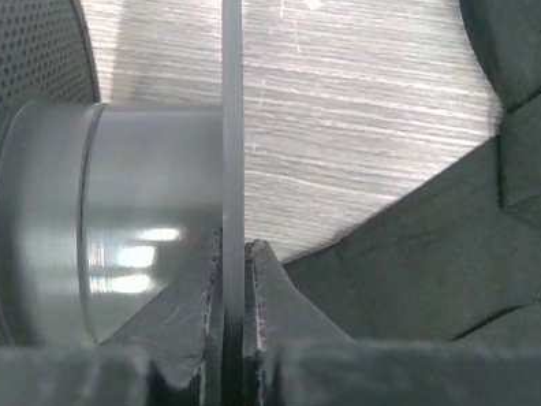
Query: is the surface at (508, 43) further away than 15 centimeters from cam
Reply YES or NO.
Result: YES
